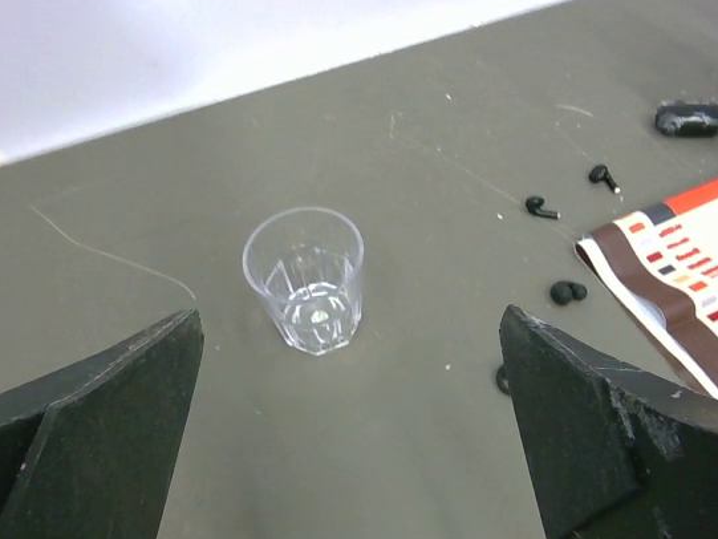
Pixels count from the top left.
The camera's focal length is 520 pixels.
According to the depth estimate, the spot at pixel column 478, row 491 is 13.4 inches from the camera.
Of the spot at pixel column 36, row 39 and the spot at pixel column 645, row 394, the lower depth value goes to the spot at pixel column 645, row 394.
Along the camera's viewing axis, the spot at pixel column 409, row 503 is 13.3 inches out.
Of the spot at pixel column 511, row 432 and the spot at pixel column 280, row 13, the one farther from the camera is the spot at pixel column 280, row 13.
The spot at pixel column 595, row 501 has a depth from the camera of 3.7 inches.
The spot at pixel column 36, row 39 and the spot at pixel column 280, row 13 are 10.5 inches apart.
